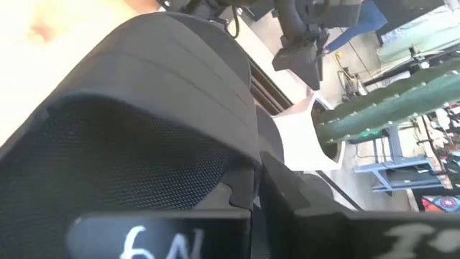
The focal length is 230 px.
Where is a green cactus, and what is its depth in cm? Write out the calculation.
Pixel: (417, 94)
Opposite edges: (384, 88), (398, 123)
Size in pixels = √((398 − 384)² + (123 − 88)²) = 38 px
True size ≈ 5.7 cm
Depth = focal length × true size ÷ size in pixels = 230 × 5.7 ÷ 38 = 34.5 cm
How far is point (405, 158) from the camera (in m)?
2.711
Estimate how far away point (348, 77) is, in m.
3.745
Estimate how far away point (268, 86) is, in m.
0.581
